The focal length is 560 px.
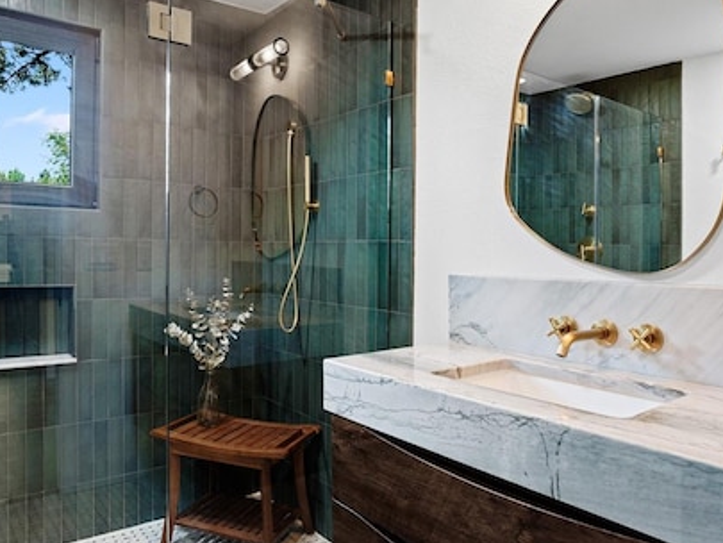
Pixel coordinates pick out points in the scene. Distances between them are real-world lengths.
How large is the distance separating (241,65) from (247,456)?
55.8 inches

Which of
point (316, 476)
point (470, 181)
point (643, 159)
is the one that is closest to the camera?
point (643, 159)

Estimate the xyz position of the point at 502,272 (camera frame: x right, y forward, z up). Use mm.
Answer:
(430, 1733, 0)

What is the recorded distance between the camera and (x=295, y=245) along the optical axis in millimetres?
2089

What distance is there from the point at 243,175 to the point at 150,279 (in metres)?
0.50

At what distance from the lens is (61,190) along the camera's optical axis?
1.87 meters

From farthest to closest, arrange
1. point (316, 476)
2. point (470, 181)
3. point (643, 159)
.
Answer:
1. point (316, 476)
2. point (470, 181)
3. point (643, 159)

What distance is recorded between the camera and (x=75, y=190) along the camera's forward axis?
6.22 ft

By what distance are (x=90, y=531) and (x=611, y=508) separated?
1.86 meters

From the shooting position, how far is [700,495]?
0.83 metres

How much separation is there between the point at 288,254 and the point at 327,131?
0.50 m

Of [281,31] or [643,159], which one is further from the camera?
[281,31]

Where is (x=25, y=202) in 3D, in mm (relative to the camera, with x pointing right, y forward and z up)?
(-1134, 1815, 233)

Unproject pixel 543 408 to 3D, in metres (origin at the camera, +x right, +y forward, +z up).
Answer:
(0.35, 1.09, -0.26)

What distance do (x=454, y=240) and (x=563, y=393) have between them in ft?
2.07

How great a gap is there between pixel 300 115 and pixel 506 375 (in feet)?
3.93

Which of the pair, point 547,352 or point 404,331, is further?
point 404,331

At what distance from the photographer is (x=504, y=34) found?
170 cm

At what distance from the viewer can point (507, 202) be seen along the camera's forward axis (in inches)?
67.4

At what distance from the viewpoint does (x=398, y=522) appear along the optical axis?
4.39 ft

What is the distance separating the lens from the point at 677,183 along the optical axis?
1.37m

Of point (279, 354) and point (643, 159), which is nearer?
point (643, 159)

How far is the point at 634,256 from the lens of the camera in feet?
4.73
